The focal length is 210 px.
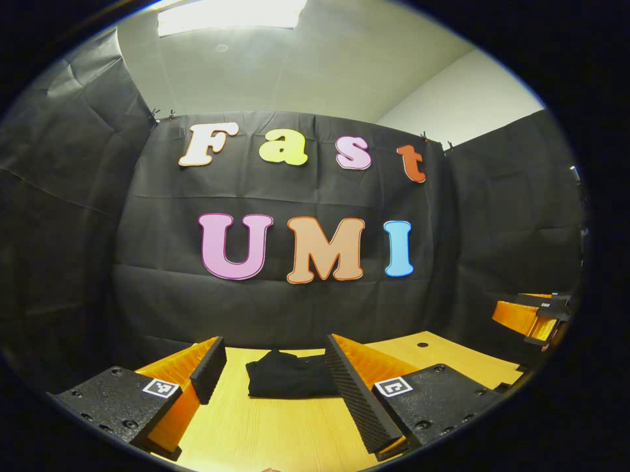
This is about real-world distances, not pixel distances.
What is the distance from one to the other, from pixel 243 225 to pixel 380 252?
0.603 meters

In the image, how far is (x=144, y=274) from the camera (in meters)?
0.623

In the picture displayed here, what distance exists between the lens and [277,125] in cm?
90.6

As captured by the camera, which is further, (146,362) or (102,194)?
(146,362)

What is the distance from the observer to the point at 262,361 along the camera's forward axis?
559mm

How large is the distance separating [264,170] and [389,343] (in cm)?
101.7

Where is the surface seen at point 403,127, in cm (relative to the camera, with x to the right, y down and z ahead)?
(86.9, -111.0, 155.7)

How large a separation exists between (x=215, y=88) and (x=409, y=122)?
1.863 m

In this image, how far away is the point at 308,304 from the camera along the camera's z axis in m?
0.798

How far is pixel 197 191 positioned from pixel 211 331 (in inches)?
26.63

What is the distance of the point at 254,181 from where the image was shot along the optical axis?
2.732 ft

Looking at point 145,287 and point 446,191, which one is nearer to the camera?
point 145,287

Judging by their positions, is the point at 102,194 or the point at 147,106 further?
the point at 147,106

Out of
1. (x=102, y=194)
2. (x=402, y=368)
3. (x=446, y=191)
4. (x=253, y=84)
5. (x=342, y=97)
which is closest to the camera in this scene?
(x=402, y=368)

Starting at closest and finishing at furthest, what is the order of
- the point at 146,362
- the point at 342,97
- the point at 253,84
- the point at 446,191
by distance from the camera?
the point at 146,362 → the point at 446,191 → the point at 253,84 → the point at 342,97

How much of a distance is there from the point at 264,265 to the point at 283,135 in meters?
0.700

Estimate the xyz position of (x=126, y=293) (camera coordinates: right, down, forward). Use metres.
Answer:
(-0.773, 0.282, 0.571)

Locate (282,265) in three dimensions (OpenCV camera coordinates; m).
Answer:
(-0.125, 0.131, 0.799)

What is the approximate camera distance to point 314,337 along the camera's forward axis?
0.781m

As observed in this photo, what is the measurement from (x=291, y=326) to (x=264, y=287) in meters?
0.218

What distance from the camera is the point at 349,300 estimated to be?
33.13 inches

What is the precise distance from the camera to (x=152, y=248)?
2.164 feet

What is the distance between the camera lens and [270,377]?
0.455 meters
